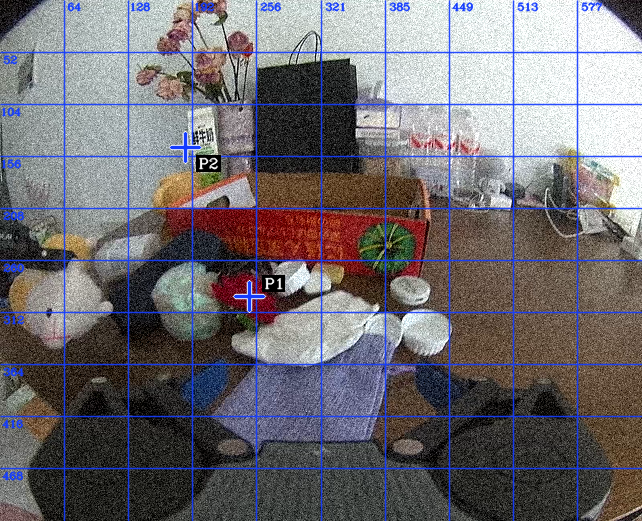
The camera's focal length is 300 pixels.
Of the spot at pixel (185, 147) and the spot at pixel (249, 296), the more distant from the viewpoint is the spot at pixel (185, 147).
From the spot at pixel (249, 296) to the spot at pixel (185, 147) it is 916 mm.
